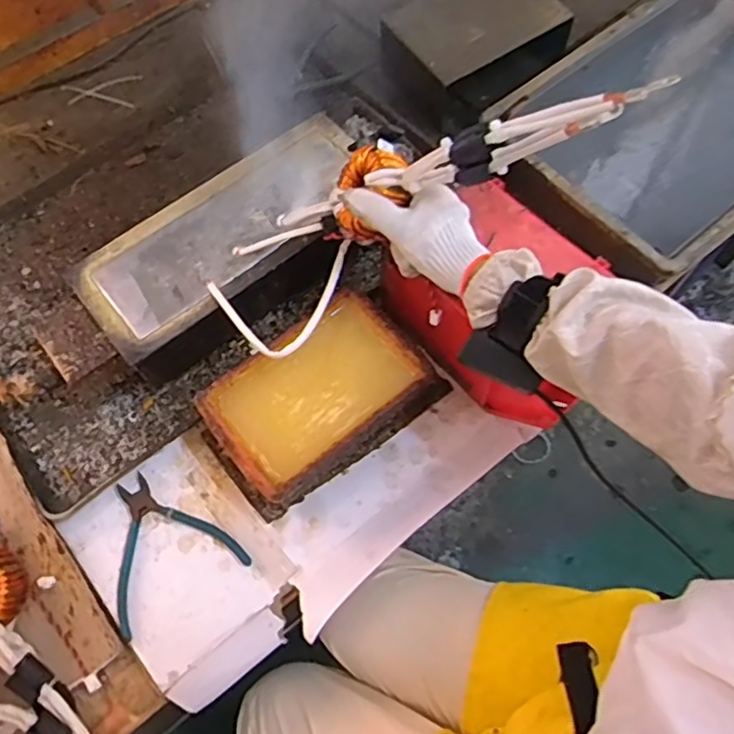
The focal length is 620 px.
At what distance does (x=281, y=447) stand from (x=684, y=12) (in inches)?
33.28

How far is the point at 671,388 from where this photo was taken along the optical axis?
1.322 ft

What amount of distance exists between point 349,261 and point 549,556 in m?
0.96

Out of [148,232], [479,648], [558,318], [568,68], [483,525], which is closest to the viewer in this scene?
[558,318]

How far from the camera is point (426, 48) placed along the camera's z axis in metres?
0.80

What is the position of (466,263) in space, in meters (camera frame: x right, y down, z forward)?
(0.085, -0.088, 0.531)

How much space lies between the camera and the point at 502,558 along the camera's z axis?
1.41 meters

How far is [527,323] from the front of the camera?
0.49m

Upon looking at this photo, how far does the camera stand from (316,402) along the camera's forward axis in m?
0.60

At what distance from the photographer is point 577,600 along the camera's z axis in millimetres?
606

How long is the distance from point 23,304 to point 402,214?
1.569ft

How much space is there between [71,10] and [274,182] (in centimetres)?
49.4

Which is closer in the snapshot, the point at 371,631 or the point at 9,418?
the point at 371,631

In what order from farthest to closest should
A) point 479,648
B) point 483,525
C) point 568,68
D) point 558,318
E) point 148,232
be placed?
point 483,525 > point 568,68 > point 148,232 > point 479,648 > point 558,318

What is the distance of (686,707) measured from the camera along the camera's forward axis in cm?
28.6

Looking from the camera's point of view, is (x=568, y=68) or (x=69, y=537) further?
(x=568, y=68)

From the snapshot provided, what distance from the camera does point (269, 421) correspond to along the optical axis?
1.940 ft

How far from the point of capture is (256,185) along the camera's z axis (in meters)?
0.70

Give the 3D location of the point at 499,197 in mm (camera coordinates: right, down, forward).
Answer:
(135, -174, 639)

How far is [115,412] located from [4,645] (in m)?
0.23

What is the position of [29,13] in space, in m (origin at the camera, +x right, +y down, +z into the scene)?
(-0.477, -0.500, 0.863)

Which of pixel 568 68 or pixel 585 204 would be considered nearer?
pixel 585 204

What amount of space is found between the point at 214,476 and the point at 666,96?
34.12 inches
